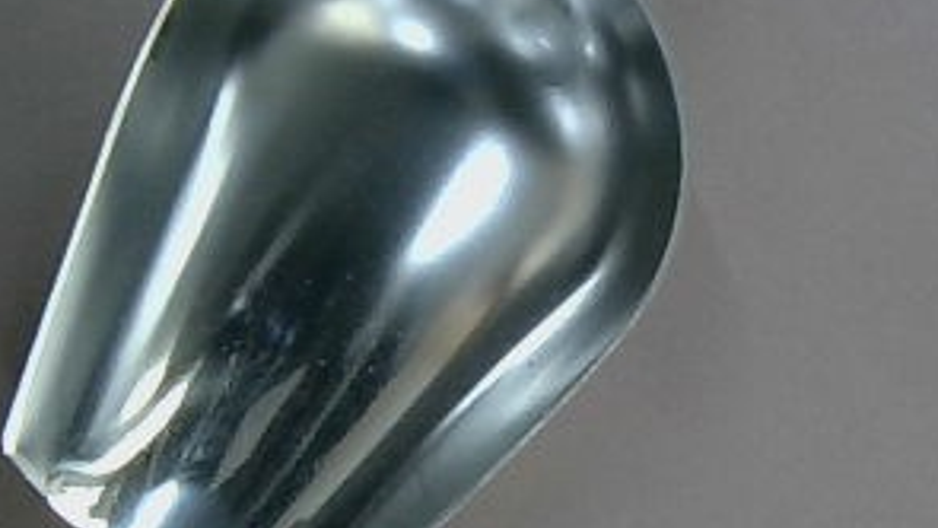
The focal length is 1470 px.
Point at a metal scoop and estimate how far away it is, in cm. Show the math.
Position in the image: (348, 246)
Edge pixels: (156, 18), (678, 203)
Span in pixels = sqrt((678 - 156)**2 + (203 - 18)**2) = 554 px
True span ~ 9.5 cm
Distance = focal length * true span / span in pixels = 1470 * 9.5 / 554 = 25.2 cm
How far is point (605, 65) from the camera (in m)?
0.26
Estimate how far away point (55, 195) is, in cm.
28.6
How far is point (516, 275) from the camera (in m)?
0.27
